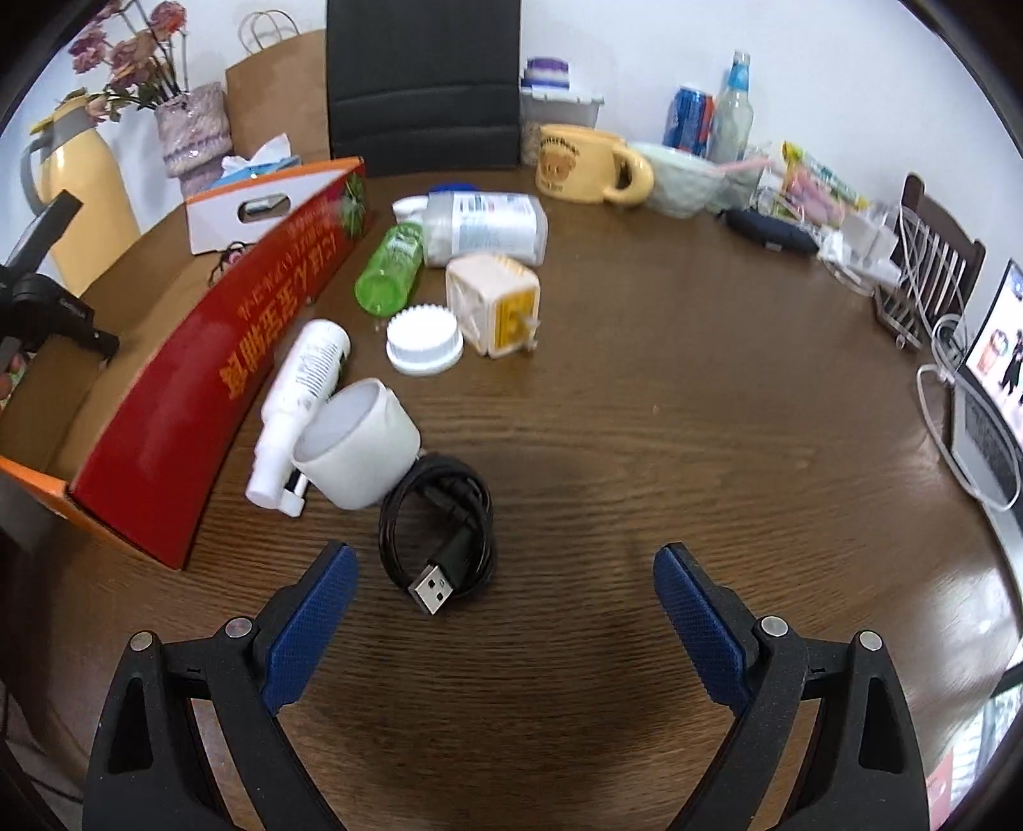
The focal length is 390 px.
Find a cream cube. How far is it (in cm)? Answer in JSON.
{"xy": [495, 303], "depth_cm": 17.3}
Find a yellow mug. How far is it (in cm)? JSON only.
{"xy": [585, 163], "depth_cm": 32.5}
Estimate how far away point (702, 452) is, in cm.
16.8
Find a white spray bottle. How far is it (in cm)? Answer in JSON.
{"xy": [300, 409], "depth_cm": 14.9}
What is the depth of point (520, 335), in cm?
19.6
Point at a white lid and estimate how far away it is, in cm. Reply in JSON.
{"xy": [424, 338], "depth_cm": 18.7}
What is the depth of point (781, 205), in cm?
43.8
